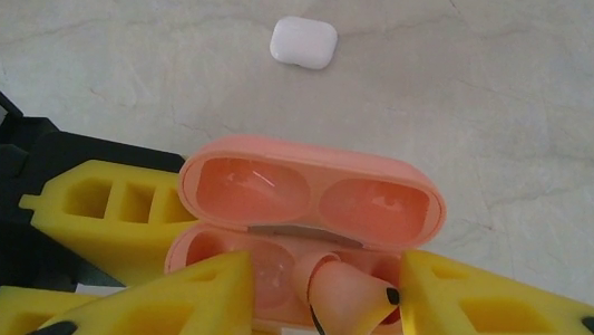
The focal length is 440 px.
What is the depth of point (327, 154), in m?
0.10
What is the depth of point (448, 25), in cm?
39.9
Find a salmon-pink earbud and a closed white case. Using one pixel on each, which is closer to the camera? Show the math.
Salmon-pink earbud: pixel (351, 302), depth ≈ 8.7 cm
Closed white case: pixel (303, 41), depth ≈ 39.8 cm
Comparison: 8.7 < 39.8
Closer: salmon-pink earbud
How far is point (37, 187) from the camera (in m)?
0.11
